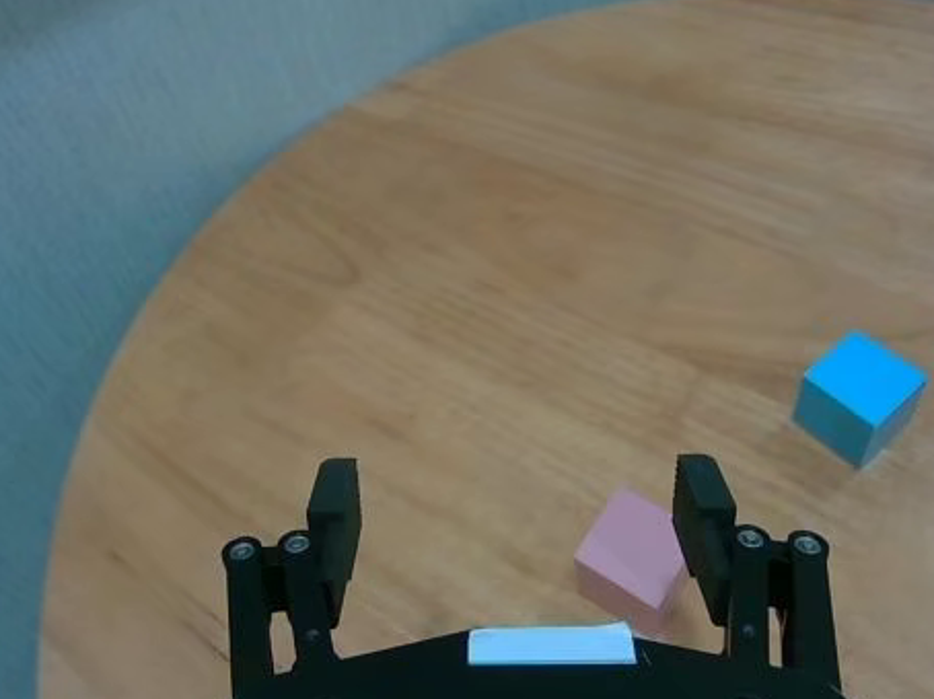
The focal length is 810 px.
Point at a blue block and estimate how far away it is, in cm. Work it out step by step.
Position in the image: (860, 393)
Edges: (823, 443), (890, 350)
Size in the image = √((890 − 823)² + (443 − 350)²) = 115 px
True size ≈ 4.2 cm
Distance = focal length × true size / size in the image = 810 × 4.2 / 115 = 29.6 cm
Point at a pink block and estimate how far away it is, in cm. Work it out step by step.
Position in the image: (628, 558)
Edges: (589, 530), (677, 587)
Size in the image = √((677 − 589)² + (587 − 530)²) = 105 px
True size ≈ 3.1 cm
Distance = focal length × true size / size in the image = 810 × 3.1 / 105 = 23.9 cm
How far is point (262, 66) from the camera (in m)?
0.455
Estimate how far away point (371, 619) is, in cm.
28.5
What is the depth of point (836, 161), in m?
0.401
